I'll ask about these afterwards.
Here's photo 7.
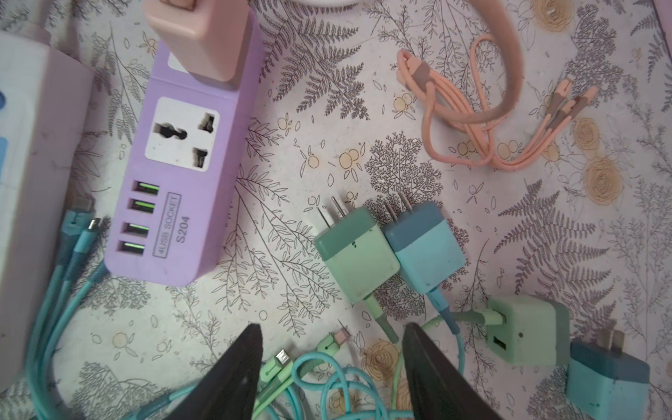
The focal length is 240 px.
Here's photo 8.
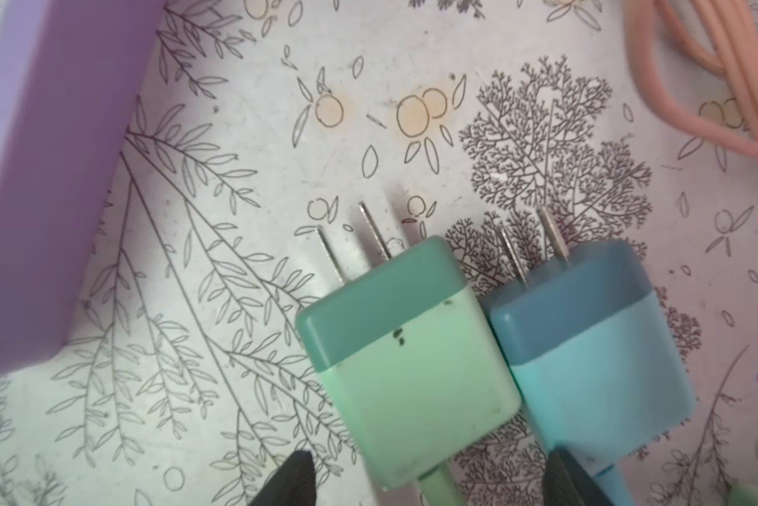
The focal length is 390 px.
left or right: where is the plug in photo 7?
right
